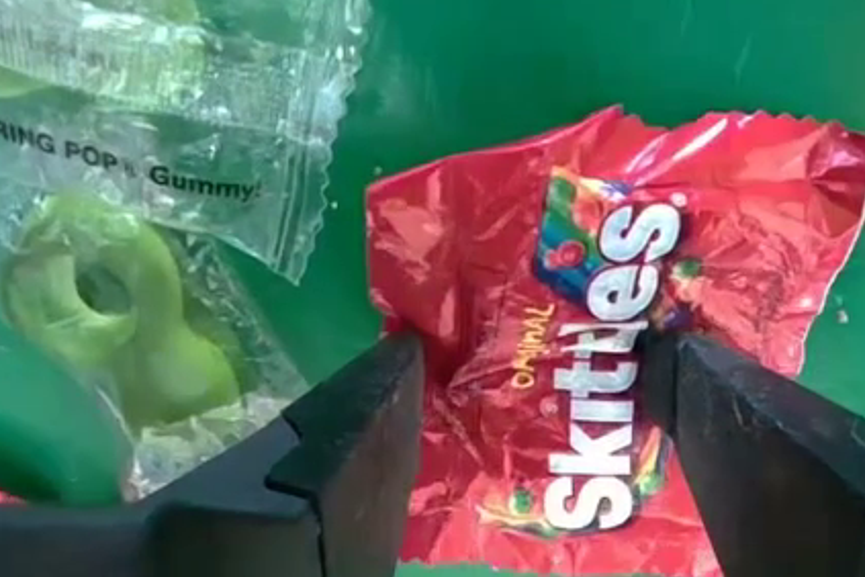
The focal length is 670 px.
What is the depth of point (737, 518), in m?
0.082
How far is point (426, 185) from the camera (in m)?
0.101
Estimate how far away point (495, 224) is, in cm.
10.2
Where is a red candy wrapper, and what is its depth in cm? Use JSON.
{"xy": [575, 238], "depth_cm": 10.1}
